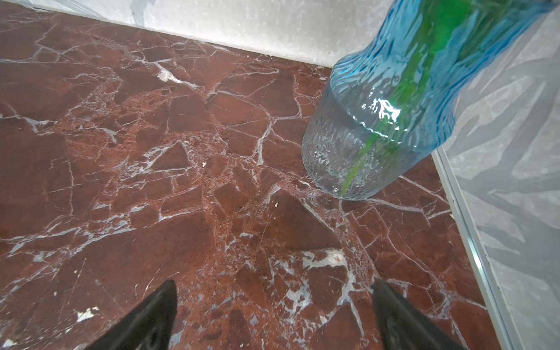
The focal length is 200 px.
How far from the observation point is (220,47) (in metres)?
0.362

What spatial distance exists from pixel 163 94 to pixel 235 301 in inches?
10.94

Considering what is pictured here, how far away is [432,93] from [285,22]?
31.2 centimetres

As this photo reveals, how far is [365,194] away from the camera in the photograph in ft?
0.791

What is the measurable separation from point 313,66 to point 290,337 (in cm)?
39.5

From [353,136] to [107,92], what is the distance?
1.092ft

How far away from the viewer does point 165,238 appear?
0.676 ft

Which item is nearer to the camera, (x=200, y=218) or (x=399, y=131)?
(x=399, y=131)

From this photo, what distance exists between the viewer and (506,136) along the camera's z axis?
0.999 feet

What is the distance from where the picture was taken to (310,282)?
208mm

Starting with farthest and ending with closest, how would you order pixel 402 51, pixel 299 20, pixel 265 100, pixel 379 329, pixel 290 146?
pixel 299 20
pixel 265 100
pixel 290 146
pixel 402 51
pixel 379 329

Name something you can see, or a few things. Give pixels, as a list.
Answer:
- blue glass vase (378,121)

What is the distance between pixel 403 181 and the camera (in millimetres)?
287

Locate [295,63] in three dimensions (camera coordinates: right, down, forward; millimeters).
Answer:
(42, -199, 373)

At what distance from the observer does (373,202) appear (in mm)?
263

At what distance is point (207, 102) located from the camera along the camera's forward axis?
11.76 inches

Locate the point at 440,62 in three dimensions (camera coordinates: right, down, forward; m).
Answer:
(0.114, -0.072, 0.134)

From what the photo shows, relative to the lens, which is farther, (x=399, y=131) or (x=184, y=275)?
(x=184, y=275)
